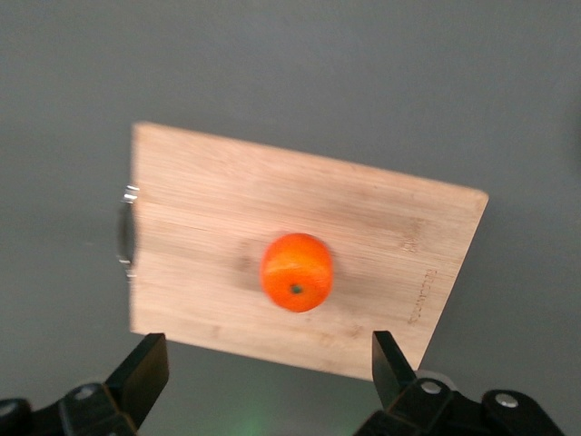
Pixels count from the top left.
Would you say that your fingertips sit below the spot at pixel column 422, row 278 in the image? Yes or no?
yes
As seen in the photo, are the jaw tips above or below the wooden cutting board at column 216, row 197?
below
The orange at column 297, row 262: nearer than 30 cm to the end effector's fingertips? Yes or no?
yes
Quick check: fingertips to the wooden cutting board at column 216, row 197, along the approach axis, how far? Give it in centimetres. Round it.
18
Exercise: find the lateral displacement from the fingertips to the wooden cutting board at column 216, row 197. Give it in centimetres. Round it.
6 left
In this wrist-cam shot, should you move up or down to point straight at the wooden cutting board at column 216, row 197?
up
